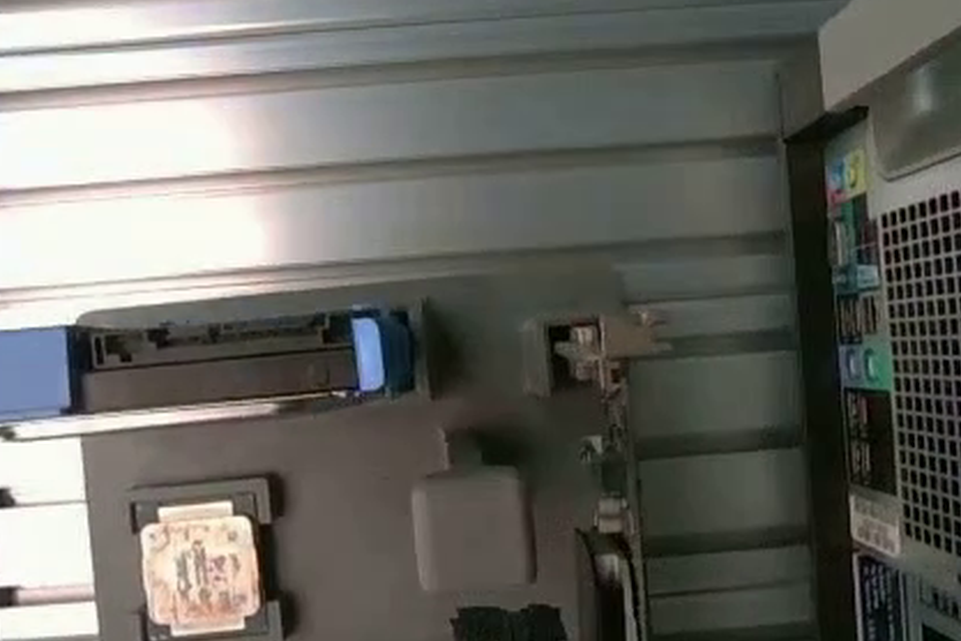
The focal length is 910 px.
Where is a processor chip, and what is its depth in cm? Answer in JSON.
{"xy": [199, 549], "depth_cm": 34.2}
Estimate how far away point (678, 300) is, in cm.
36.7
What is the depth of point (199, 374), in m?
0.21
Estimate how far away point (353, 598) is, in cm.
35.5
